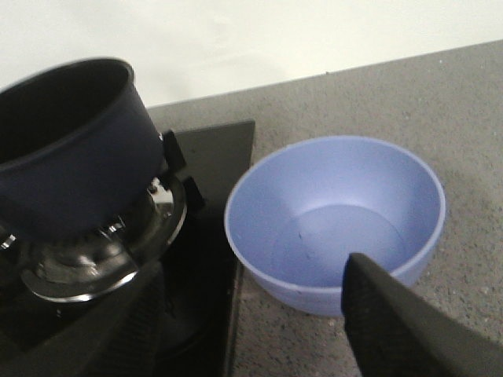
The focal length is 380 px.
the light-blue bowl located at 324,199 L/R ... Right.
tool tip to the light-blue bowl located at 324,199 along axis ... 21 cm.
